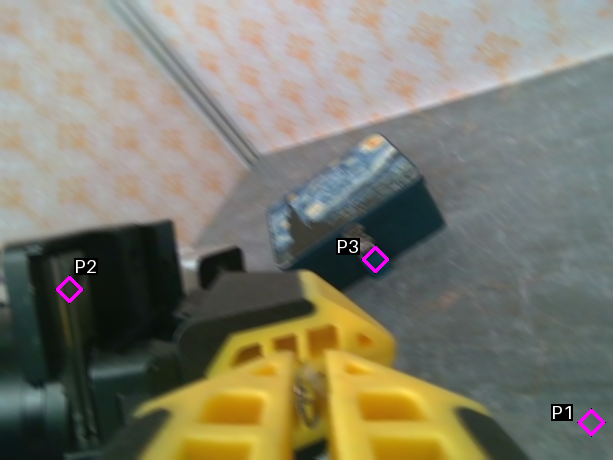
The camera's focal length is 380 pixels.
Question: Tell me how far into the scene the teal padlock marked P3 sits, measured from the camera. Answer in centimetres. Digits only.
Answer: 38.8

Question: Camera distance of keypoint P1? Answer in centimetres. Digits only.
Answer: 22.3

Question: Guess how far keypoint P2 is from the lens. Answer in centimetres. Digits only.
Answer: 9.5

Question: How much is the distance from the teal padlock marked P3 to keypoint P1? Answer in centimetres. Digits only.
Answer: 21.1

